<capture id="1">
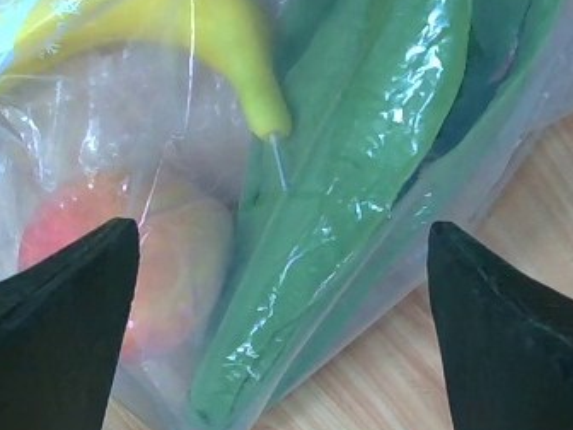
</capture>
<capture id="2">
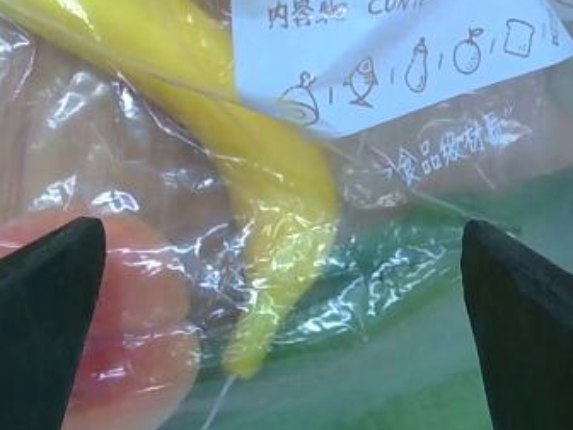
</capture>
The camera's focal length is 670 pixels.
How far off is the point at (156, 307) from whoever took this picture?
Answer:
approximately 7.2 inches
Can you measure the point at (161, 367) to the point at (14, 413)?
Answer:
approximately 3.0 inches
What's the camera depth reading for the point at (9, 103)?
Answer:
approximately 8.8 inches
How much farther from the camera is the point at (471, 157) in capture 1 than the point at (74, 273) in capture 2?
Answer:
2.5 inches
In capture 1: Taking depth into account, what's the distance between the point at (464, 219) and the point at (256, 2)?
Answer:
approximately 4.1 inches
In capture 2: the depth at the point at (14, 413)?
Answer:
approximately 4.3 inches
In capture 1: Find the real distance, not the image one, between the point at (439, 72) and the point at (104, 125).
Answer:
approximately 6.0 inches
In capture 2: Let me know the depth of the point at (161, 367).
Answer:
approximately 7.3 inches
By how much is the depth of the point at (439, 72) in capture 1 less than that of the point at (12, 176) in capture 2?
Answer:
1.8 inches
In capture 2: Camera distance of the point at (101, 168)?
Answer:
approximately 9.2 inches
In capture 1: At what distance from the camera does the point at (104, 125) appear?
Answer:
approximately 10.9 inches
